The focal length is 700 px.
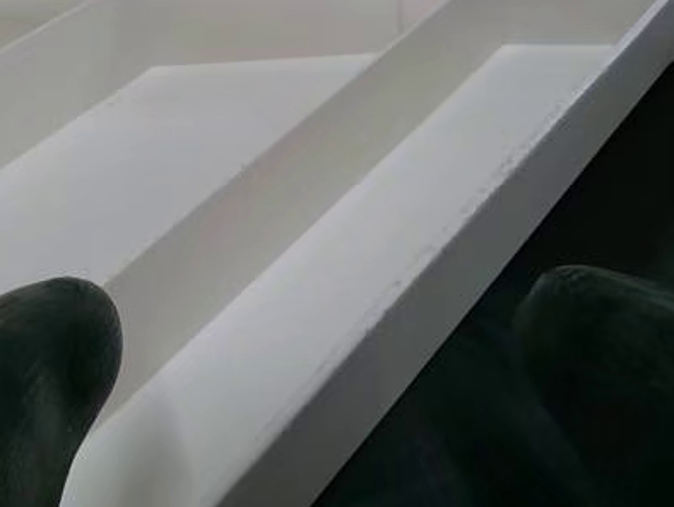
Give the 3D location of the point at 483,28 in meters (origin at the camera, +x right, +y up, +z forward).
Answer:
(0.041, 0.064, 0.208)

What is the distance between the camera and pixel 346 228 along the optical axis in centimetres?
17.4

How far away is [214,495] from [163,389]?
0.050m

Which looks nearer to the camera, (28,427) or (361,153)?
(28,427)

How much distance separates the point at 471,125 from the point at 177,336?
98 millimetres

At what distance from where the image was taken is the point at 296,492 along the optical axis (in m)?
0.115

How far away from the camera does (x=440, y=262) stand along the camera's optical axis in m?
0.130

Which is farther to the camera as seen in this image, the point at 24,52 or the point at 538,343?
the point at 24,52

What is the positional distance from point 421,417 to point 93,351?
0.079 m

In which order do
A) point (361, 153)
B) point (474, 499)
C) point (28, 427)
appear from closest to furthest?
point (28, 427), point (474, 499), point (361, 153)

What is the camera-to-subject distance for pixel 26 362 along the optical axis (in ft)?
0.232

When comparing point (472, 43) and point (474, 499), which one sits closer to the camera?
point (474, 499)

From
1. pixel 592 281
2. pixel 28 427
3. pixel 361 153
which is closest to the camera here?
pixel 28 427

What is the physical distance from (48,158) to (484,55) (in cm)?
13.4

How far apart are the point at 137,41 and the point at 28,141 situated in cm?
5.0

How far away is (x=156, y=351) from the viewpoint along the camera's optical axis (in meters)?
0.144

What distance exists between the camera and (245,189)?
0.509 ft

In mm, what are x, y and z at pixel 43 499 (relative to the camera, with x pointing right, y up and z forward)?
(-30, -26, 70)

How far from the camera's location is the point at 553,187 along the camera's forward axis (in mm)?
163

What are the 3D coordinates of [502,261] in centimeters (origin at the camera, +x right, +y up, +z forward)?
(3.5, -0.2, 15.3)

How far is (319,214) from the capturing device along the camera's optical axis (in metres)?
0.176

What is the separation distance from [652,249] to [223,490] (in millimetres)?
119

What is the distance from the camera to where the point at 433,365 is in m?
0.149
